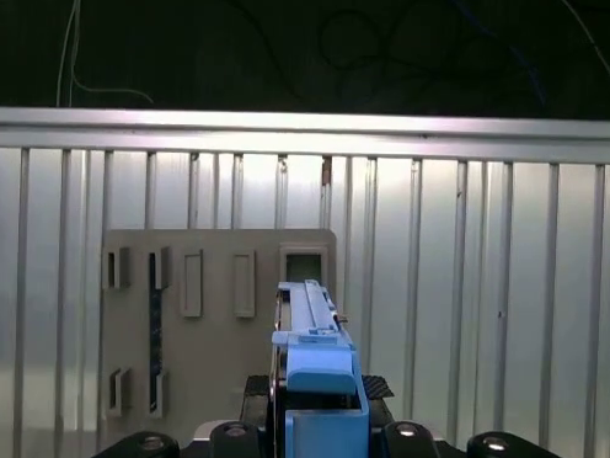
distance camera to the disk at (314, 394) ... 14cm
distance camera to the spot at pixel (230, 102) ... 125cm
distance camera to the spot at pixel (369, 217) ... 44cm
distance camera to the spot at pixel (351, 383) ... 13cm
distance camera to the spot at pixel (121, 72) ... 125cm
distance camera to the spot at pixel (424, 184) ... 44cm
